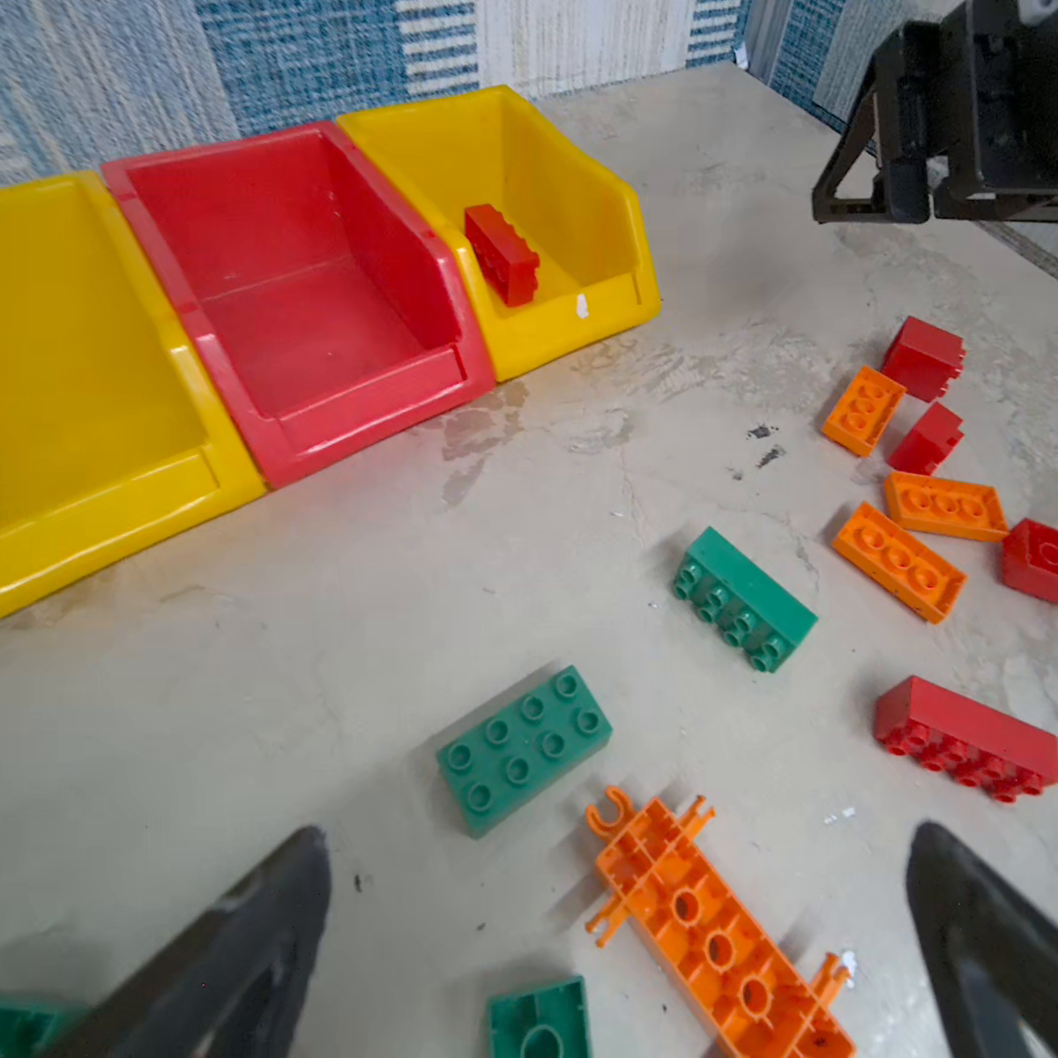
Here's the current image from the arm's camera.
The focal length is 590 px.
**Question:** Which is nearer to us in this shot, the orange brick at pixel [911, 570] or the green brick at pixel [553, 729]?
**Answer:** the green brick

